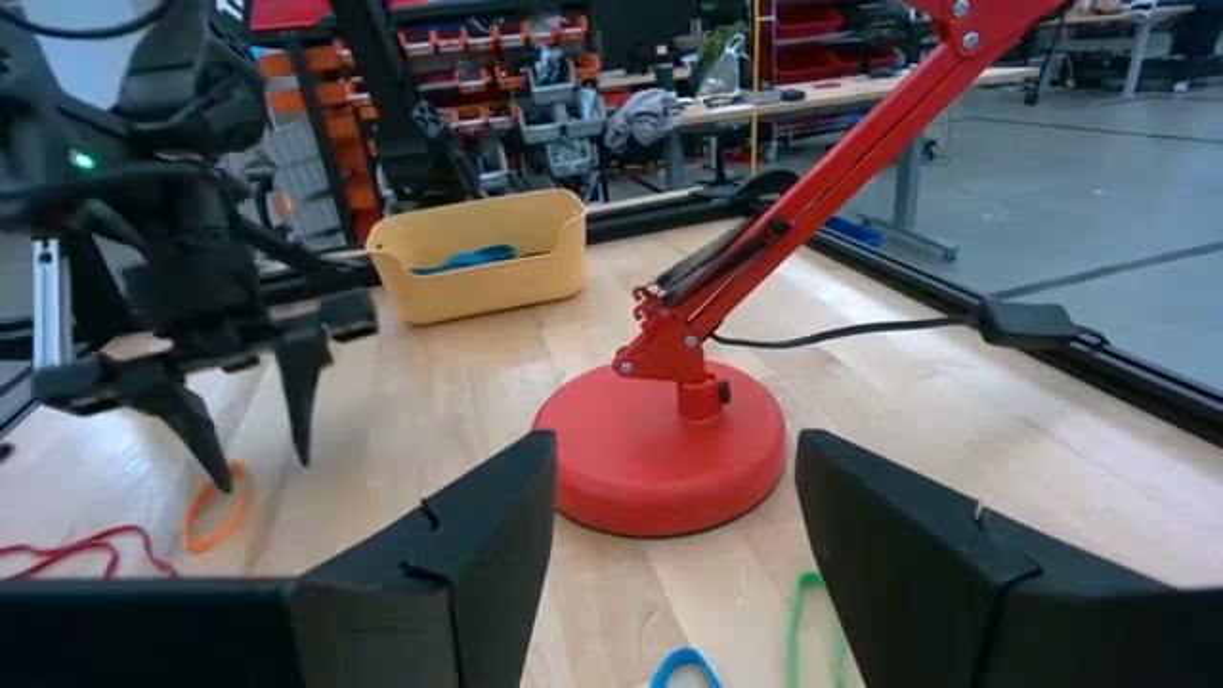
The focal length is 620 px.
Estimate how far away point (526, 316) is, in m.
0.575
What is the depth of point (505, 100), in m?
2.125
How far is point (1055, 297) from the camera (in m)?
2.283
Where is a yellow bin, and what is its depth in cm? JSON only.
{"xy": [532, 220], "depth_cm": 67.5}
